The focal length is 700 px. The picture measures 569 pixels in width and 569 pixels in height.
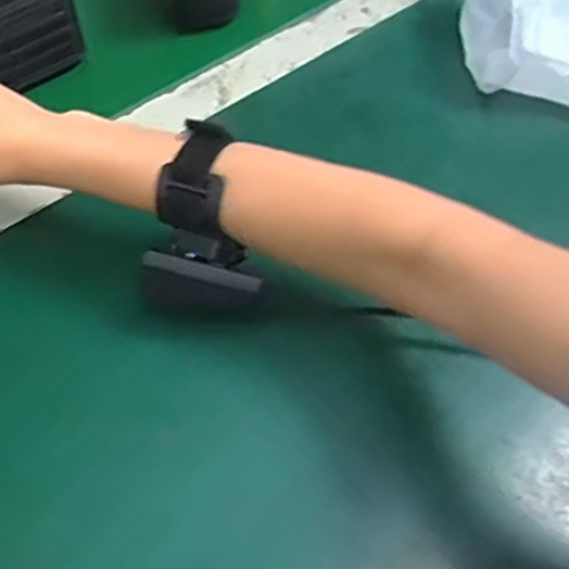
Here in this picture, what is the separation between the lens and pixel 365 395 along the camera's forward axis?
16.30 inches

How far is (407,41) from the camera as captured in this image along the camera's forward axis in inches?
20.49

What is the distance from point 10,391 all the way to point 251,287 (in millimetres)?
162

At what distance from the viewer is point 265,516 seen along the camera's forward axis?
0.43 meters

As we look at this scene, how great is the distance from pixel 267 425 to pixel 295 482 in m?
0.04

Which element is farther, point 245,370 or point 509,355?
point 245,370

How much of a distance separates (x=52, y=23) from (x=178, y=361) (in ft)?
0.84

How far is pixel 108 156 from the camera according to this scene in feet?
1.16

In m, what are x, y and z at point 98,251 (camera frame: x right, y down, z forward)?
(-0.118, -0.021, 0.435)

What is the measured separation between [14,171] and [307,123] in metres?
0.23

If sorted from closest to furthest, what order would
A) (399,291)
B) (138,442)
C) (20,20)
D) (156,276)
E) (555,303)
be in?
1. (555,303)
2. (399,291)
3. (156,276)
4. (138,442)
5. (20,20)

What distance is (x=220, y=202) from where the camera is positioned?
0.34 metres

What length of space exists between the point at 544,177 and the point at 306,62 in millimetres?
192

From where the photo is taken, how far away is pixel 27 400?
0.41 metres

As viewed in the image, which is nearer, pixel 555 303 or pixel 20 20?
pixel 555 303

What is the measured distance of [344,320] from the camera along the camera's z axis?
1.326ft

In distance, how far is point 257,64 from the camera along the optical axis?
52.8 cm

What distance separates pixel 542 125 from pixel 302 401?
0.27 meters

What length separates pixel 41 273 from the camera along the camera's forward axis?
43.3cm

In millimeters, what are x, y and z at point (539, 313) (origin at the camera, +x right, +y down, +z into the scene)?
(103, 12, 289)

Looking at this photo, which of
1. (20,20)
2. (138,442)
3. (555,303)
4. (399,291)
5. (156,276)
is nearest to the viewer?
(555,303)

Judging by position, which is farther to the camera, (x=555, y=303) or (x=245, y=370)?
(x=245, y=370)

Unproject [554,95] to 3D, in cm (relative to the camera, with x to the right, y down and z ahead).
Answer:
(18.7, -13.2, 49.3)
